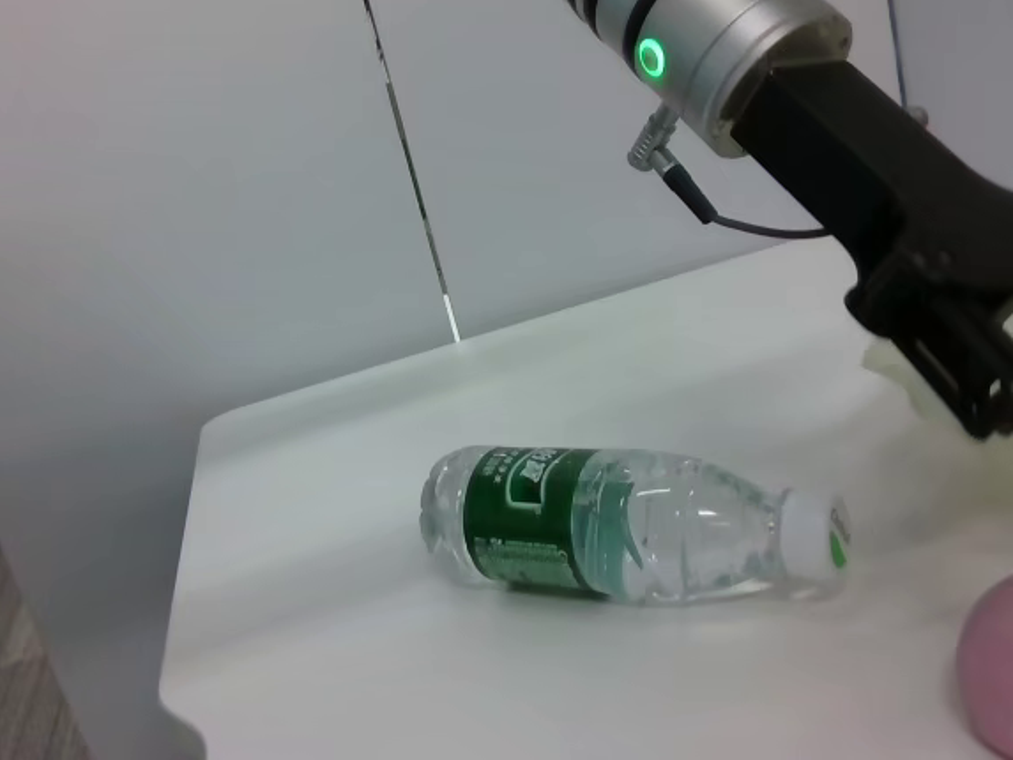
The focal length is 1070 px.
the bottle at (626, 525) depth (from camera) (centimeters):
41.7
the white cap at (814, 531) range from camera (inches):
15.2
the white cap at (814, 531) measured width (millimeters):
25
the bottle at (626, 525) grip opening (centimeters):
6.0
